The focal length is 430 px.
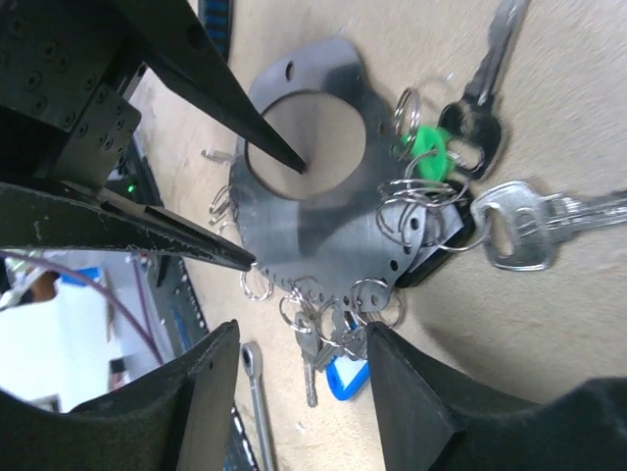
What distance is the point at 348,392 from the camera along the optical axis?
0.19 m

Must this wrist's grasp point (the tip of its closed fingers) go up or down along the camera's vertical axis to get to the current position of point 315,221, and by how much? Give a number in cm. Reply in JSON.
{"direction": "up", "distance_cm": 3.5}

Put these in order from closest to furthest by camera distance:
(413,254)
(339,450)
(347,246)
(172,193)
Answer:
1. (413,254)
2. (347,246)
3. (339,450)
4. (172,193)

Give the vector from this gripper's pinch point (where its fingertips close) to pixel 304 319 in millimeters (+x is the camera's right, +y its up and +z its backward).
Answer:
(-1, -16, -77)

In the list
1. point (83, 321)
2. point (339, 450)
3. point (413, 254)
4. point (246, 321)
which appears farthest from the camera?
point (83, 321)

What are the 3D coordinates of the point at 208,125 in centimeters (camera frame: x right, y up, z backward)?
(-7.6, 8.0, -30.8)

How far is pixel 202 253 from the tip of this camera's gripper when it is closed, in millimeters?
58

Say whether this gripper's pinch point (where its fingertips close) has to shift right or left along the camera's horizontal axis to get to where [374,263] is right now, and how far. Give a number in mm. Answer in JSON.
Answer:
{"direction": "right", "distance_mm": 28}

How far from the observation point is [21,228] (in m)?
0.12

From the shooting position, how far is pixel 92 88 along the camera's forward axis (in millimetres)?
148

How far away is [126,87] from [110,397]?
136 millimetres

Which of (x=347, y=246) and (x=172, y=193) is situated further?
(x=172, y=193)

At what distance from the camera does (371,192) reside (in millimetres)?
167

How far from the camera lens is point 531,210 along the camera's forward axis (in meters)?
0.12

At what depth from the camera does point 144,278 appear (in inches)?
21.44

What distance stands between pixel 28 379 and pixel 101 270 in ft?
7.10

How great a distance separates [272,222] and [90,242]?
10.8 cm

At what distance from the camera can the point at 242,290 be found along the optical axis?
296 millimetres

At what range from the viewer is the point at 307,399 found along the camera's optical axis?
9.14 inches

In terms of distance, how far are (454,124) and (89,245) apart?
0.13 metres

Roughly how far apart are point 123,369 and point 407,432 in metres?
0.86

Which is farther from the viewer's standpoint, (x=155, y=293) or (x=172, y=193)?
(x=155, y=293)

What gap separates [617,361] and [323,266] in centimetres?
12.1

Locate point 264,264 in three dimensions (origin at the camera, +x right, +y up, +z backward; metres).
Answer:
(-0.030, -0.017, -0.254)

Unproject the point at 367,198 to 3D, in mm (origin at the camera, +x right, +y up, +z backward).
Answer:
(22, 15, -170)

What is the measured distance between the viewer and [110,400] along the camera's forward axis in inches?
2.98

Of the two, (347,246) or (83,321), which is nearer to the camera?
(347,246)
